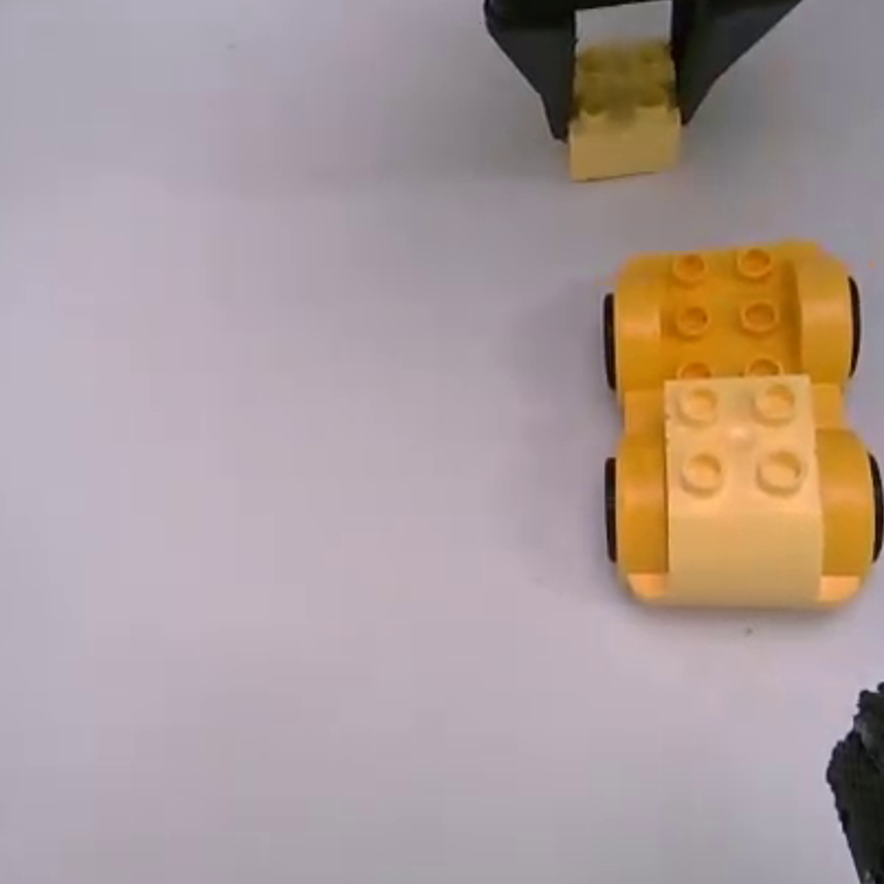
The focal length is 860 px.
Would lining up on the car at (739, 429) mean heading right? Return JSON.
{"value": true}
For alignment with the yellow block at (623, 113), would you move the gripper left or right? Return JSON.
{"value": "right"}
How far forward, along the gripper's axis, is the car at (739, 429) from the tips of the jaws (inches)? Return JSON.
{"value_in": 4.1}
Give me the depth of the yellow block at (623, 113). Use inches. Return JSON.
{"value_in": 9.9}
